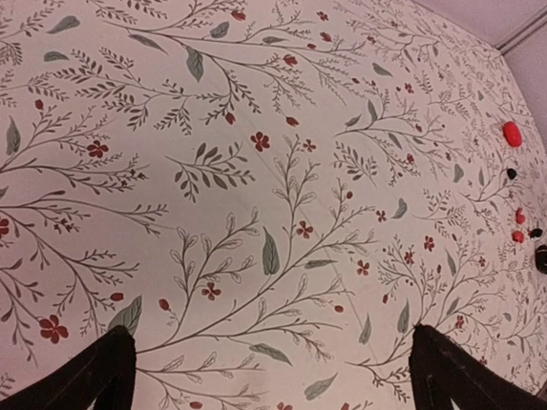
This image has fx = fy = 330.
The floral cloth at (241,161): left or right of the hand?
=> From what I can see, left.
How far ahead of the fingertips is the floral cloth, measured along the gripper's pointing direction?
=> 17.1 cm from the fingertips.
